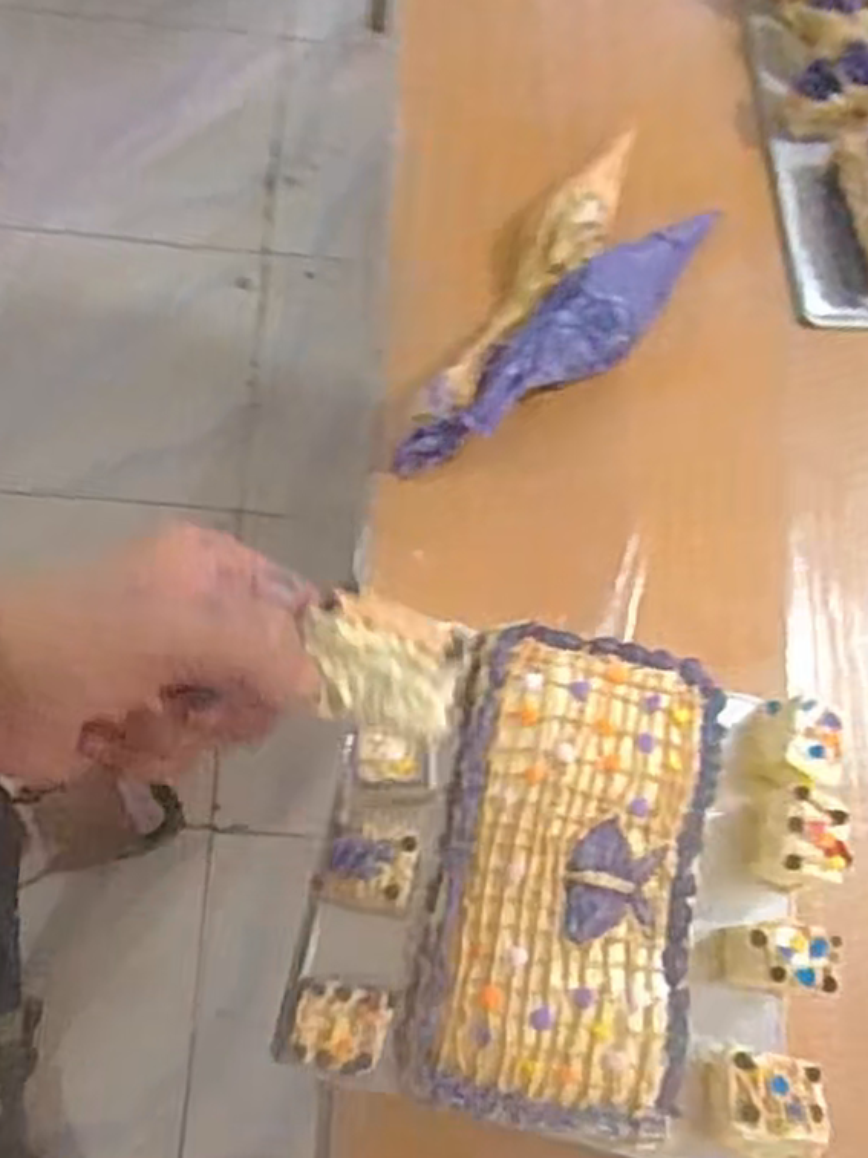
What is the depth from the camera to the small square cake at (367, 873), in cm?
44.1
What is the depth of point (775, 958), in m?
0.431
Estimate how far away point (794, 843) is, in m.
0.441
